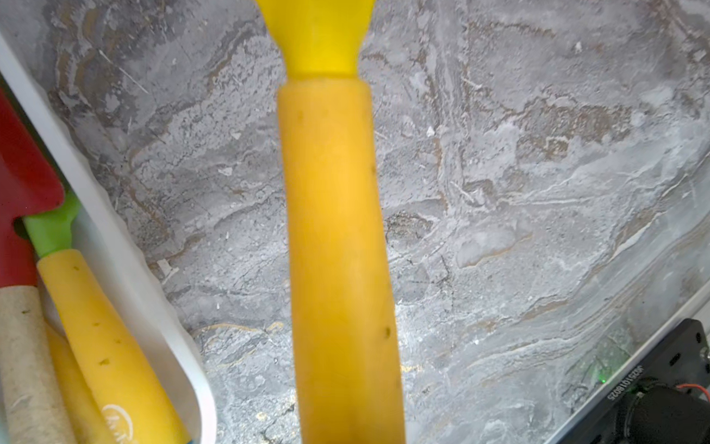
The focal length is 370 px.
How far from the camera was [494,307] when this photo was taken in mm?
261

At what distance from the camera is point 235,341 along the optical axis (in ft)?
0.686

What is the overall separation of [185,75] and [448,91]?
15.7cm

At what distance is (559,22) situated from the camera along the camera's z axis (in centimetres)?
27.9

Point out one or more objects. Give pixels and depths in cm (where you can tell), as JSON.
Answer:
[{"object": "yellow handle", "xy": [347, 303]}, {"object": "box", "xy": [200, 388], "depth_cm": 14.4}]

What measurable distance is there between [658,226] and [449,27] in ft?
0.809

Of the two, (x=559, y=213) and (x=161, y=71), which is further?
(x=559, y=213)

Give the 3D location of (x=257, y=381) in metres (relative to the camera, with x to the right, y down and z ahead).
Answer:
(-0.058, 0.090, 0.212)

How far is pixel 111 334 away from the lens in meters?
0.163

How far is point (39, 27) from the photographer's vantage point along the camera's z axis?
0.189 m

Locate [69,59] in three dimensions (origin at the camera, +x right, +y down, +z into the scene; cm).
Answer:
(-13.5, -7.1, 19.2)

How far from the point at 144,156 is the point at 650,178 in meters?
0.379

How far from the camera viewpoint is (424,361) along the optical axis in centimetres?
24.4

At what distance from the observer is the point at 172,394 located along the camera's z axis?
166 mm

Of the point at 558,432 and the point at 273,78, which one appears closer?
the point at 273,78

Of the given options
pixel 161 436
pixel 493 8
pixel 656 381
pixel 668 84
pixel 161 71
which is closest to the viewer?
pixel 161 436

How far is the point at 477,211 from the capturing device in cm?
25.7

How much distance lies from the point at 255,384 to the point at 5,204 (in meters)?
0.140
